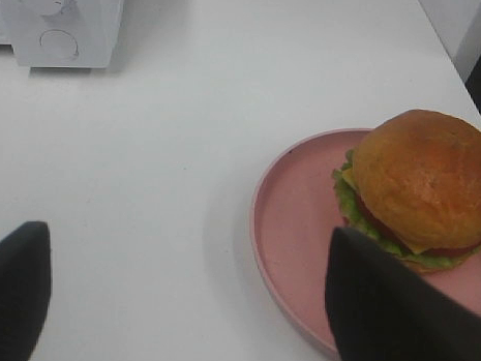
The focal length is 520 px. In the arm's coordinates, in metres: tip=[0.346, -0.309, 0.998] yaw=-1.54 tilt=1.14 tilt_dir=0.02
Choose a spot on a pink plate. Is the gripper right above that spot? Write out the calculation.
Pink plate: pixel (287, 229)
Going straight down, the gripper lands: below the picture
Error right in the picture: about 0.081 m
Error up in the picture: about 0.154 m
Picture right, in the arm's axes = (cos(yaw), sin(yaw)) = (cos(-1.54), sin(-1.54)) = (0.031, -1.000)
Picture up, in the arm's axes = (-sin(yaw), cos(yaw)) = (1.000, 0.031)
Move = error right * picture right + error up * picture up = 0.081 * (0.031, -1.000) + 0.154 * (1.000, 0.031) = (0.157, -0.076) m
New position = tip + move = (0.346, -0.309) + (0.157, -0.076) = (0.503, -0.385) m
Length of the move = sqrt(0.157^2 + (-0.076)^2) = 0.174 m
Lined up (within 0.02 m)? 0.174 >= 0.02, so no
